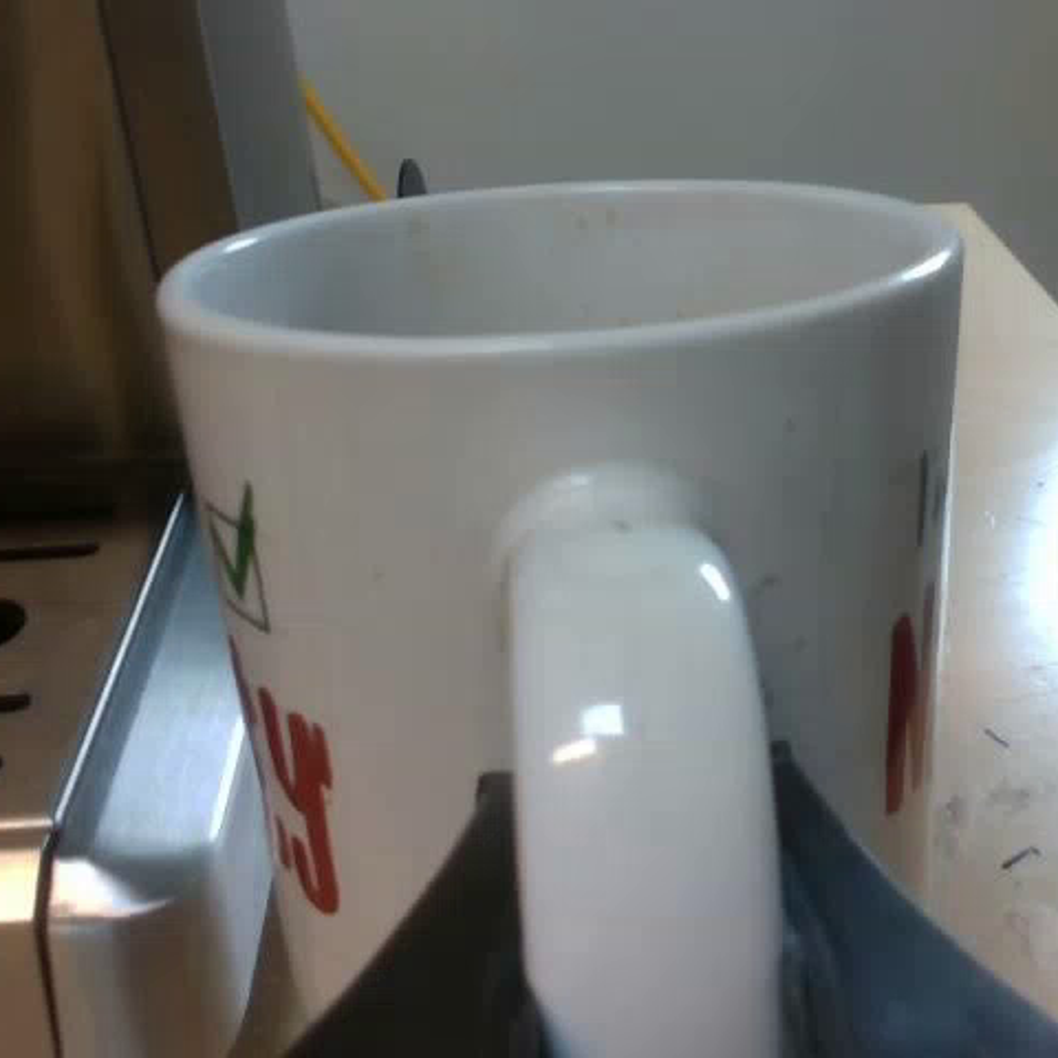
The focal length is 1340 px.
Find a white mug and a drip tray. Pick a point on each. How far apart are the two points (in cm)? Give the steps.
White mug: at (569, 468), depth ~ 11.8 cm
Drip tray: at (84, 858), depth ~ 21.1 cm
Offset across the image ~ 9.6 cm
Depth offset = 21.1 - 11.8 = 9.3 cm
Straight-line distance = sqrt(offset across the image**2 + depth offset**2) = sqrt(9.6**2 + 9.3**2) = 13.4 cm
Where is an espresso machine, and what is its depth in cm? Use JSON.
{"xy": [89, 137], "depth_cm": 27.0}
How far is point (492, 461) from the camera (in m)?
0.12
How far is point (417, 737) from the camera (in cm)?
12.9
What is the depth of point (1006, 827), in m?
0.29
